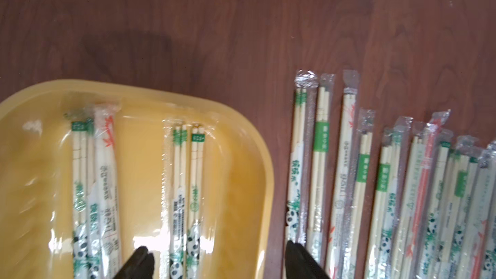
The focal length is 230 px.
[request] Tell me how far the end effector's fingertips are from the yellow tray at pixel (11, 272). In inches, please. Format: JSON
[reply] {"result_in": 6.1}
